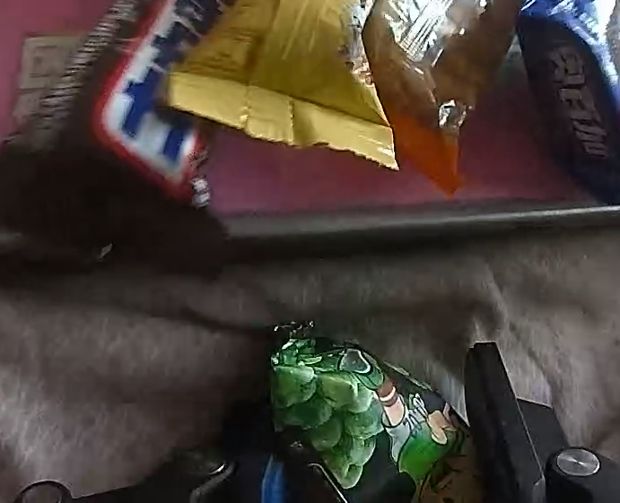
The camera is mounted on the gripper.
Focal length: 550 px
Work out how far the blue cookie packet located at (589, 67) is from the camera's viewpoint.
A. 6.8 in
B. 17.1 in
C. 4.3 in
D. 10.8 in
C.
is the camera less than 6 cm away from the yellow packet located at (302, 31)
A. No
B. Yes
A.
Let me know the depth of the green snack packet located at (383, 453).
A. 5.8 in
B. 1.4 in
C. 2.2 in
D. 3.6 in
D.
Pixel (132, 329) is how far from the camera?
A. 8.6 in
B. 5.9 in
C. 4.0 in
C.
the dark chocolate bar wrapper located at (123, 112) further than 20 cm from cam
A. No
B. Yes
A.
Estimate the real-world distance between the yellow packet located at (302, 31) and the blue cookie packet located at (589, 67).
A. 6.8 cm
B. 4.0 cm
A.
